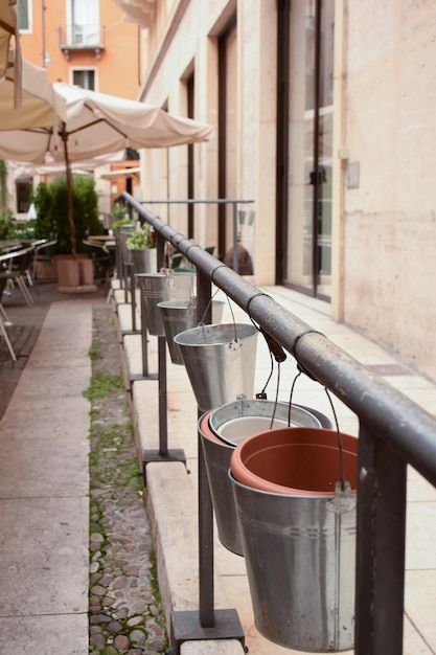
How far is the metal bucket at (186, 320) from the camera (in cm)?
274.2
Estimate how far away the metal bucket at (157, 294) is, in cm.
343.0
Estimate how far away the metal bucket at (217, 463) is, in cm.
168.5
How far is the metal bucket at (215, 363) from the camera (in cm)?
205.5
